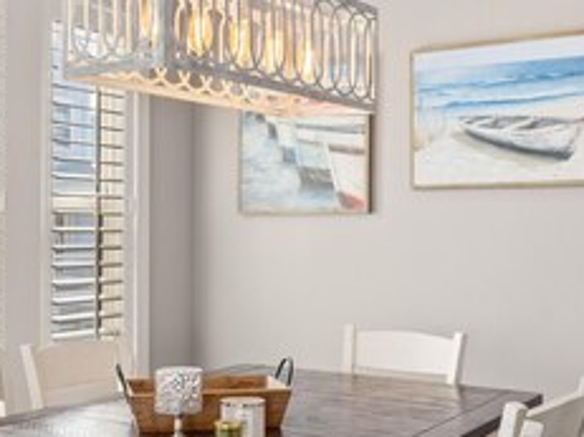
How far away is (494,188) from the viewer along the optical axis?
3628 mm

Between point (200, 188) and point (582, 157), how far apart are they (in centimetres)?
171

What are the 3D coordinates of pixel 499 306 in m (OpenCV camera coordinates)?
(0.77, 0.34, 3.61)

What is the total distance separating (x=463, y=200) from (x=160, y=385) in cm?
190

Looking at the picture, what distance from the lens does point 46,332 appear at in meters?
3.50

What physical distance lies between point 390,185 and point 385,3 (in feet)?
2.42

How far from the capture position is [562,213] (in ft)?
11.5

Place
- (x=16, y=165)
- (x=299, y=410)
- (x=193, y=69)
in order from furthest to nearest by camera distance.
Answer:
1. (x=16, y=165)
2. (x=299, y=410)
3. (x=193, y=69)

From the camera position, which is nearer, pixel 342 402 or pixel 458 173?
pixel 342 402

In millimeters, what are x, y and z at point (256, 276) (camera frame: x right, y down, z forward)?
(-161, 259, 4187)

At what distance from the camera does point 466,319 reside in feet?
12.0

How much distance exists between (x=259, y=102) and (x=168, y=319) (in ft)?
6.29

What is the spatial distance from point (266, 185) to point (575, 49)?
4.54 ft

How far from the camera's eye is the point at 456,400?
2617 millimetres

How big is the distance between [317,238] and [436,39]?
0.95m

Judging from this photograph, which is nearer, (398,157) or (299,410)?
(299,410)

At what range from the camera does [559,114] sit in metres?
3.49

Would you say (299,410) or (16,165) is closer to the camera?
(299,410)

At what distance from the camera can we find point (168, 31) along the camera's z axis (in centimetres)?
194

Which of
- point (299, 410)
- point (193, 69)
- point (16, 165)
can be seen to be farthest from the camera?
point (16, 165)

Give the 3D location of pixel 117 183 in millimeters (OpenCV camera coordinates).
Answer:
(-728, -145, 3909)

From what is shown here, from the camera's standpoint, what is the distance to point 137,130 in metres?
4.03

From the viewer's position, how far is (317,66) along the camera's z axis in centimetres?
244
